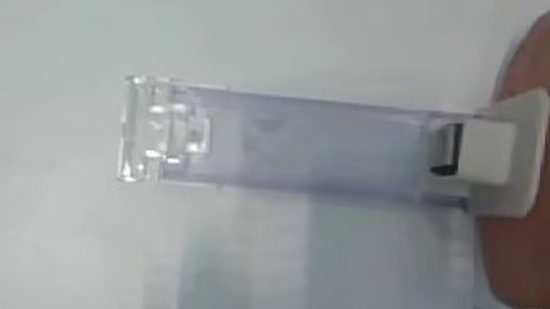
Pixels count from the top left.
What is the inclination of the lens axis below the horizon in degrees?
About 84°.
